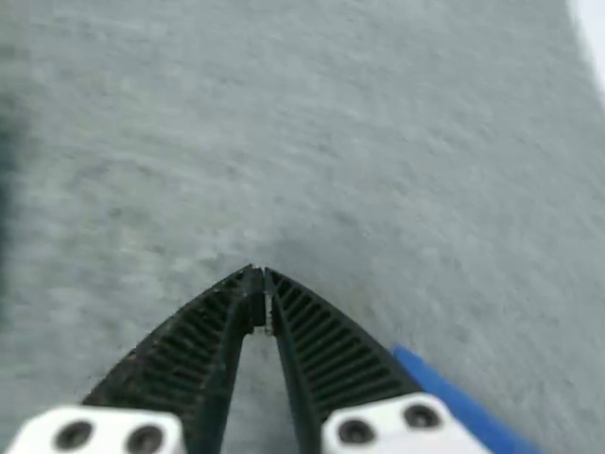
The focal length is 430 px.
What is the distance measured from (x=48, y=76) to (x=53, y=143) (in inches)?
1.30

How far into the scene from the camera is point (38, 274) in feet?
0.52

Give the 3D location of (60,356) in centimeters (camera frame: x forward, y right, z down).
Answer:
(15.1, -8.3, 4.7)

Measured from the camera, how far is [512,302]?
0.801 feet

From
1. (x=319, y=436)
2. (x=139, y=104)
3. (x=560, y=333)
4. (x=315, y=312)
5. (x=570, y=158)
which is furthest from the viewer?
(x=570, y=158)

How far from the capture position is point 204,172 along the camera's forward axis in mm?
199

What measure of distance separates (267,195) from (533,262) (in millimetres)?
172

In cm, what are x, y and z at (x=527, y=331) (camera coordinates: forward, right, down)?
(24.0, 12.8, 6.2)

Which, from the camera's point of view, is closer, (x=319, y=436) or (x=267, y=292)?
(x=319, y=436)

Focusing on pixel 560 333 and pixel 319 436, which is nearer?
pixel 319 436

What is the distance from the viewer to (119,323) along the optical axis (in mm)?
162

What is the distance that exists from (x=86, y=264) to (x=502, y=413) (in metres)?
0.20

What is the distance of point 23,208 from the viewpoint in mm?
164

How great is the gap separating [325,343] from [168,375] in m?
0.04

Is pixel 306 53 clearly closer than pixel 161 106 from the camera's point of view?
No

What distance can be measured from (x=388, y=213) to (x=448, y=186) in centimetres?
5.1

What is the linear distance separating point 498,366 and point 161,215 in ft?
0.61

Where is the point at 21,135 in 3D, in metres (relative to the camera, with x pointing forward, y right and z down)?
(0.173, -0.110, -0.034)

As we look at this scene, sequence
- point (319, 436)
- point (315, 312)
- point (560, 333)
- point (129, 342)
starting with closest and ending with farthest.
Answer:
point (319, 436) < point (315, 312) < point (129, 342) < point (560, 333)

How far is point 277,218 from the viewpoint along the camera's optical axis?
205mm

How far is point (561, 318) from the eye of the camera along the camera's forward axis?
25.4 cm

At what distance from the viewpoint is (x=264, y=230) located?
0.20 metres

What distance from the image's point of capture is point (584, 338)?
256mm
